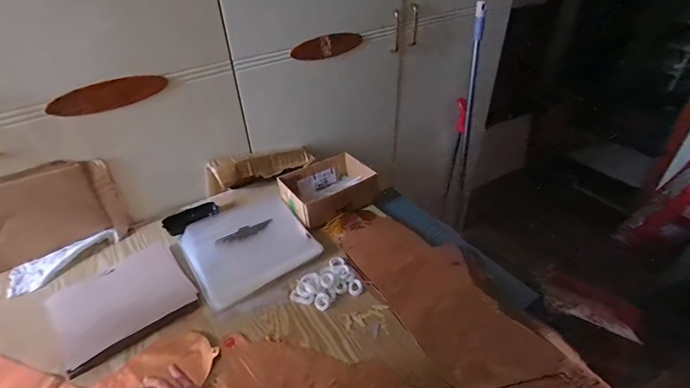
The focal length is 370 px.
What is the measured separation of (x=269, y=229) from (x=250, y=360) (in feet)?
0.903

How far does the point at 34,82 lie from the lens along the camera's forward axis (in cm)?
62.4

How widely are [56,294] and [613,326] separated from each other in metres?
0.963

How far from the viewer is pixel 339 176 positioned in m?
0.923

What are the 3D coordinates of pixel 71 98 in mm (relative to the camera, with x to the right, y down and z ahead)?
(-485, -169, 655)

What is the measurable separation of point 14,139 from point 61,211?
15.7 cm

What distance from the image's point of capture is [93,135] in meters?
0.696

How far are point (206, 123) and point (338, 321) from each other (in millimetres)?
516

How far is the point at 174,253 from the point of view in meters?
0.719

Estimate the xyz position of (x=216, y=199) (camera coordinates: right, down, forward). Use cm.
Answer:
(-29.5, 1.2, 85.3)

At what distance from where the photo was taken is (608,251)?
0.579 metres

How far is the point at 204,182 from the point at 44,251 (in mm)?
330

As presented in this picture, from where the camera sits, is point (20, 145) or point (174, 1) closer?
point (20, 145)

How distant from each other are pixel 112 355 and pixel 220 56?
0.582 meters

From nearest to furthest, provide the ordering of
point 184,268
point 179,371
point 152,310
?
point 179,371, point 152,310, point 184,268

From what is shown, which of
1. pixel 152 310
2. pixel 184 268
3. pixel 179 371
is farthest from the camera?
pixel 184 268

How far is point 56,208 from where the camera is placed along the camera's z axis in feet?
2.335

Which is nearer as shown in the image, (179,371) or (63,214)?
(179,371)

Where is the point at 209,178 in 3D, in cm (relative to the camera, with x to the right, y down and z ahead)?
(-31.3, -3.6, 85.6)

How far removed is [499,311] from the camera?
2.104 ft

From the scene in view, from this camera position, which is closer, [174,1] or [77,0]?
[77,0]

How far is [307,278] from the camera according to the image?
2.219 ft

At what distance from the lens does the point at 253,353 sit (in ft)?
1.879
